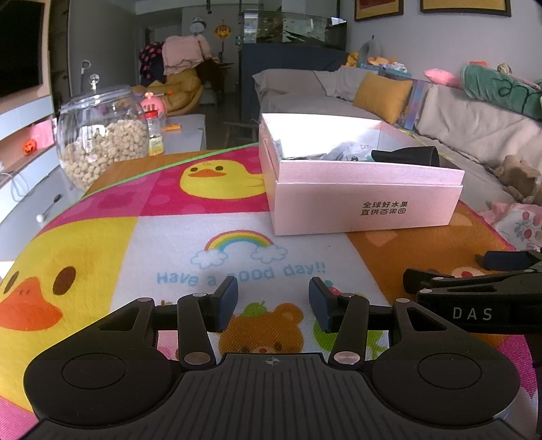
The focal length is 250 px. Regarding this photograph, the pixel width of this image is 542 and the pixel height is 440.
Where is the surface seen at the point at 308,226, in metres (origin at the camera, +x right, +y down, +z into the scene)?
(0.032, 0.003, 0.215)

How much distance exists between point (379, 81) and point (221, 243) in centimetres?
139.9

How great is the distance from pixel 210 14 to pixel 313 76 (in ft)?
12.204

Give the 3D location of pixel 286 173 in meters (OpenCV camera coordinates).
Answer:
(0.012, -0.037, 0.187)

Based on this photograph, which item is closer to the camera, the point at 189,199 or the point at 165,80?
the point at 189,199

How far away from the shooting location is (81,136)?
0.466 metres

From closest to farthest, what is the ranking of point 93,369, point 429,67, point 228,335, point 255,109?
point 93,369 → point 228,335 → point 429,67 → point 255,109

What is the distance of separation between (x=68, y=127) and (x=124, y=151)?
17.8 cm

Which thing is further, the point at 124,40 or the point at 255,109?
the point at 124,40

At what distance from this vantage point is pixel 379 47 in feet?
4.815

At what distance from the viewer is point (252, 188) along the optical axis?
291mm

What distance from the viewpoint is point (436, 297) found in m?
0.102

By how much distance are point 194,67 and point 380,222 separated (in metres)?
2.522

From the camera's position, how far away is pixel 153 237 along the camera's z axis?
0.686 ft

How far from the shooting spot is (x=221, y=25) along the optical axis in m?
3.788

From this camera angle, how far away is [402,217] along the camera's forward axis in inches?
8.70

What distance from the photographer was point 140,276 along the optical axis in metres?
0.172

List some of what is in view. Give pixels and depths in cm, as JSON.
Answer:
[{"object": "cartoon-printed mat", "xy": [163, 217], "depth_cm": 23.7}]
